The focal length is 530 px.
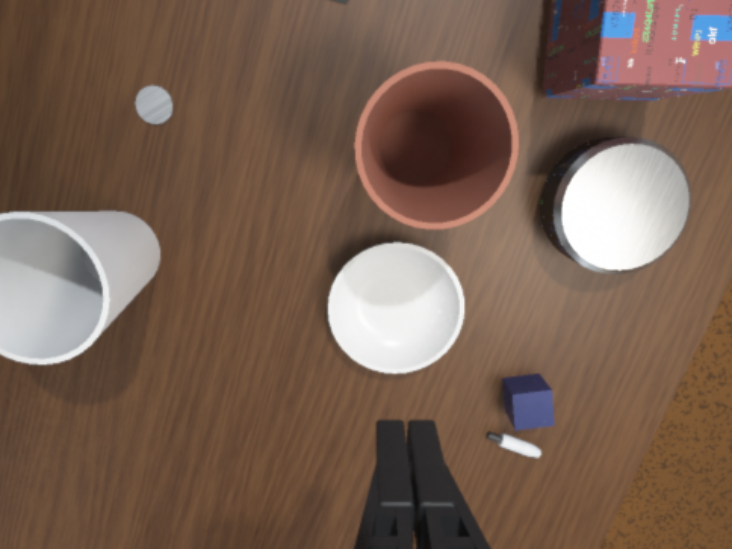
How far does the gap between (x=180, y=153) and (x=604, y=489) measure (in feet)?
1.30

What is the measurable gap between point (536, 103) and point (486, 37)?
0.174 feet

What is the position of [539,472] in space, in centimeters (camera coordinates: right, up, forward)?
(13.2, -15.1, 41.1)

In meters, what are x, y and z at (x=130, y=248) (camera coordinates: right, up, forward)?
(-0.138, 0.015, 0.312)

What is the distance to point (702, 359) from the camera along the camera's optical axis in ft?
4.02

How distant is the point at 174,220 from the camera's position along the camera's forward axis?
0.36 m

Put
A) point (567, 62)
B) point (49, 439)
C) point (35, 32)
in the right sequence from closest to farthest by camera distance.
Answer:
point (567, 62) → point (35, 32) → point (49, 439)

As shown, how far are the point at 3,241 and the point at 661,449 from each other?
1.41 metres

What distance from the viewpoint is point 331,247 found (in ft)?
1.21

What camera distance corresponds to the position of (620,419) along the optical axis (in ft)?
1.31

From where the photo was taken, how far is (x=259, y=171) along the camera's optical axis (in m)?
0.36

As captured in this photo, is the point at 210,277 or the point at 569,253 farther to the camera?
the point at 210,277

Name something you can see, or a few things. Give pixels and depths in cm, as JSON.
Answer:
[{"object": "can", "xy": [616, 203], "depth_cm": 32.7}, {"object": "coin", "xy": [155, 105], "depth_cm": 34.3}, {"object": "block", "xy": [528, 401], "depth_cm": 36.7}, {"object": "bowl", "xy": [395, 307], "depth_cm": 37.5}, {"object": "cup", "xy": [436, 145], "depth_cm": 34.9}, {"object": "plug", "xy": [514, 443], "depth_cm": 39.5}]

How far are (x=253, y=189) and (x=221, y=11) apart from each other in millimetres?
112

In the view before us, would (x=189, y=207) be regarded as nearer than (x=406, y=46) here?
No

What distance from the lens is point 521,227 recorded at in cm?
36.6

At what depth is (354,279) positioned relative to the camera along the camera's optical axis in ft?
1.20

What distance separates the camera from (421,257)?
0.36 metres
